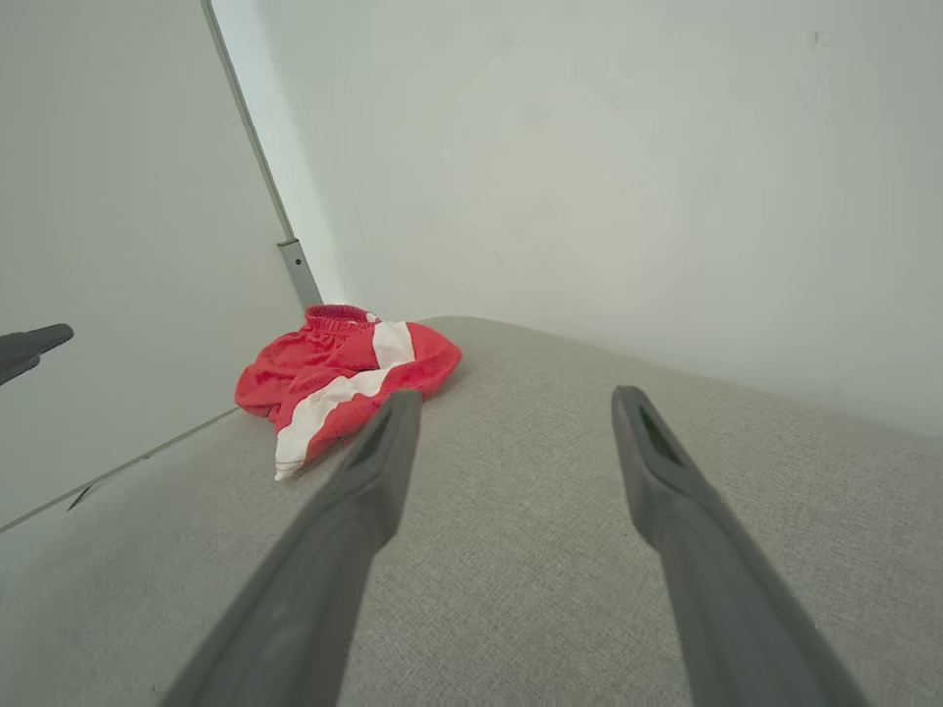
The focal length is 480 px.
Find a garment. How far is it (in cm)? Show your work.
Pixel: (336, 378)
Edges: (257, 416), (418, 324)
Size in the image = sqrt((418 - 257)**2 + (416 - 324)**2) = 185 px
Real size ~ 17.1 cm
Depth = focal length * real size / size in the image = 480 * 17.1 / 185 = 44.4 cm
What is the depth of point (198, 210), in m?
0.89
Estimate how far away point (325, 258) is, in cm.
109.9
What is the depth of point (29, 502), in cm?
80.6
